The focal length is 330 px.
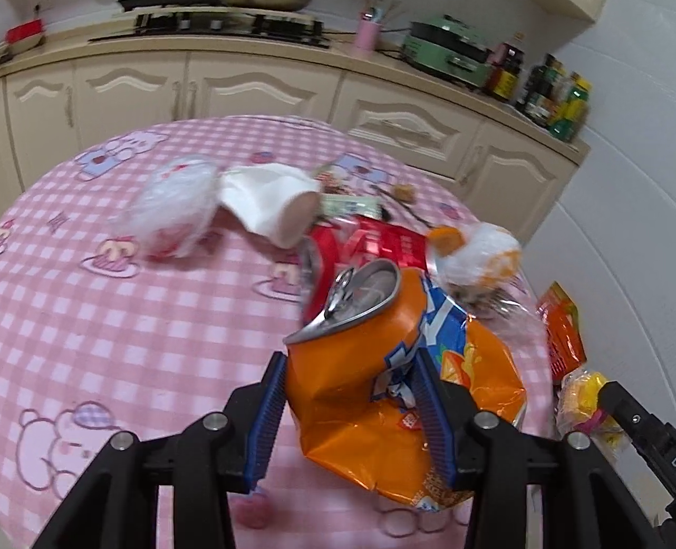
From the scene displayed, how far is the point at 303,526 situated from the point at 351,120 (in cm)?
85.1

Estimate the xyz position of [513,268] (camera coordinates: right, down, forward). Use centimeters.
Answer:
(13.0, -0.5, 21.7)

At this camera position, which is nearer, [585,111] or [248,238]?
[248,238]

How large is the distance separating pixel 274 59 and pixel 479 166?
0.653m

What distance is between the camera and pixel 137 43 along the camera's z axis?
56.8 cm

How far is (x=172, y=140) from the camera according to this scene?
0.351 metres

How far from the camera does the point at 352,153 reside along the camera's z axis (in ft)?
1.390

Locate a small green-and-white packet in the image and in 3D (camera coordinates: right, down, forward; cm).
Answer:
(347, 204), at (0.9, -6.3, 28.7)

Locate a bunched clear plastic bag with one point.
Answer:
[176,209]

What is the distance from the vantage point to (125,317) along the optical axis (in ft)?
0.586

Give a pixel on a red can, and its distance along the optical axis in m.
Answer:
[371, 246], 0.193 m

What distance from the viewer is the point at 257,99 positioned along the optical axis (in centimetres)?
73.4

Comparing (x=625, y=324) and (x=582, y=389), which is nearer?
(x=582, y=389)

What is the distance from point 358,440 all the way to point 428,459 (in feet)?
0.085

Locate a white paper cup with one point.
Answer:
[271, 204]

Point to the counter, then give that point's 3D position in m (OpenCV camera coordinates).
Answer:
[275, 45], at (-0.155, -0.553, 0.633)

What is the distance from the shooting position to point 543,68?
79.2 centimetres

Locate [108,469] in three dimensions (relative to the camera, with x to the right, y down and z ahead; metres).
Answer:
(-0.055, 0.046, 0.052)

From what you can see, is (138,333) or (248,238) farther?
(248,238)

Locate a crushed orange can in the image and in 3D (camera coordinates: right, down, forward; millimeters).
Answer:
[371,346], at (10, 22, 97)

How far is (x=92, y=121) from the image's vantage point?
0.693 m

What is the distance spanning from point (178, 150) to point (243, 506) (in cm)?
36.6

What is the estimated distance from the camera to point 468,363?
0.422 feet
